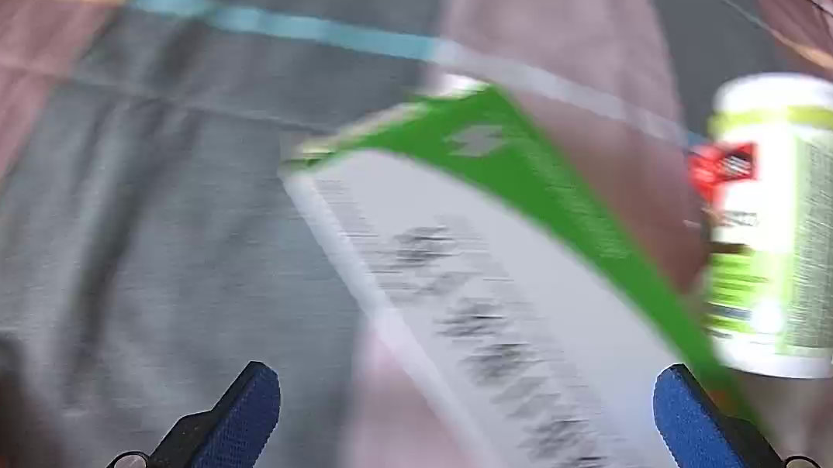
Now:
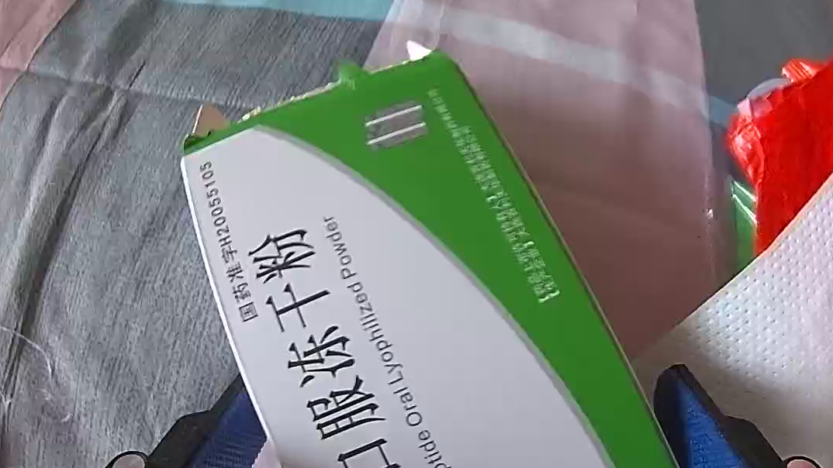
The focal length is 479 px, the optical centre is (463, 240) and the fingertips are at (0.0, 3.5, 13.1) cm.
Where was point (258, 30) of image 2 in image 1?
[317, 61]
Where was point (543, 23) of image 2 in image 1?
[552, 68]
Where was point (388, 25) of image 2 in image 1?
[431, 65]
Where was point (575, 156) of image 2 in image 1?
[591, 178]
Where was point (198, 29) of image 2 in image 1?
[256, 55]
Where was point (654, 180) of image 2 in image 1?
[651, 203]
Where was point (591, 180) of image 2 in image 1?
[605, 198]
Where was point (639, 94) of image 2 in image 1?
[632, 130]
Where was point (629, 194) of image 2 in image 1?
[634, 210]
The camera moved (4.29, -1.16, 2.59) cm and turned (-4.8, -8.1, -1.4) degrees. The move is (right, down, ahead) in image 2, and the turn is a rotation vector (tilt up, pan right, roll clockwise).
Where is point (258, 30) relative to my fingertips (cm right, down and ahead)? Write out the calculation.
Same point in image 1: (317, 61)
Lens distortion: too large to triangulate
Depth ≈ 15.3 cm
Right of the camera ≈ -7.6 cm
Down from the camera ≈ -7.8 cm
From the fingertips = (right, down, depth) - fingertips = (-7.6, -7.8, 15.3) - (0.0, 3.5, 13.1) = (-7.6, -11.3, 2.2) cm
Between the fingers? no
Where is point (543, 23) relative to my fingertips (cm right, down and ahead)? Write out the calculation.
Same point in image 1: (552, 68)
Lens distortion: large, but it has little effect on this depth
Without the rotation = (552, 68) rotated by (4.8, 8.1, 1.4) degrees = (634, 17)
Shift in x = 634 - 543 = 91 px
Pixels from centre = 634 - 463 = 171 px
Depth = (focal length * move right - pixels from centre * move ahead) / shift = (479 * 4.29 - 171 * 2.59) / 91 = (2054.91 - 442.89) / 91 = 1612.02 / 91 = 17.7 cm
Right of the camera ≈ 3.2 cm
Down from the camera ≈ -8.8 cm
From the fingertips = (right, down, depth) - fingertips = (3.2, -8.8, 17.7) - (0.0, 3.5, 13.1) = (3.2, -12.3, 4.6) cm
Between the fingers? no
